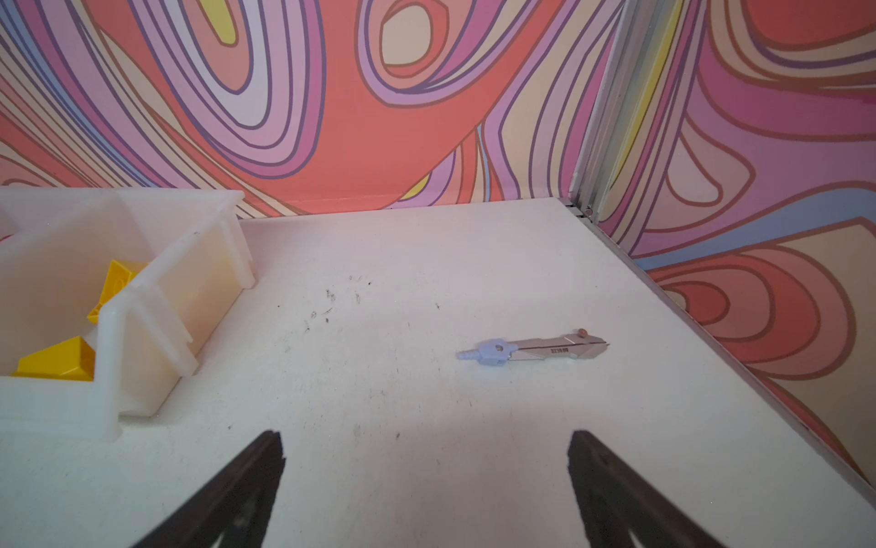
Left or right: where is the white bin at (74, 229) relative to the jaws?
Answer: The side of the gripper that the white bin at (74, 229) is on is the left.
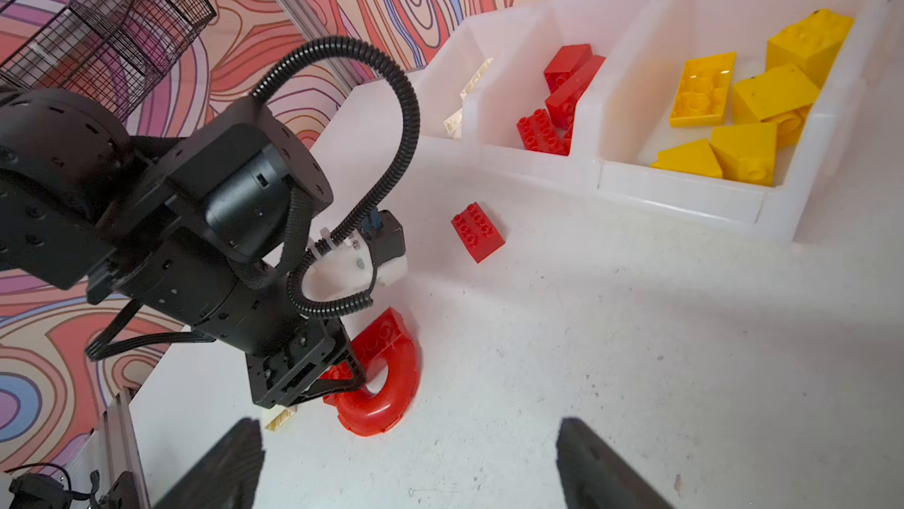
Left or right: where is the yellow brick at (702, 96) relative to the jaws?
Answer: The side of the gripper that the yellow brick at (702, 96) is on is the right.
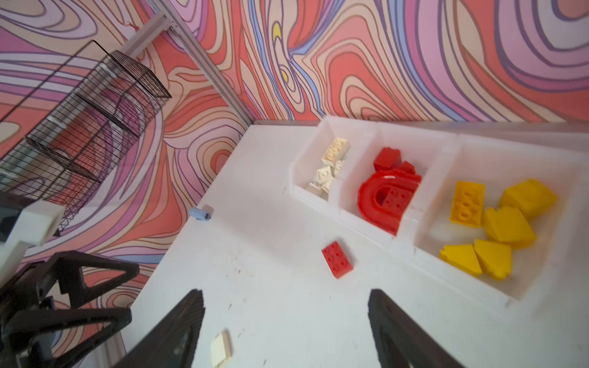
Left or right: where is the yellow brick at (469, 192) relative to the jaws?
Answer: The side of the gripper that the yellow brick at (469, 192) is on is the right.
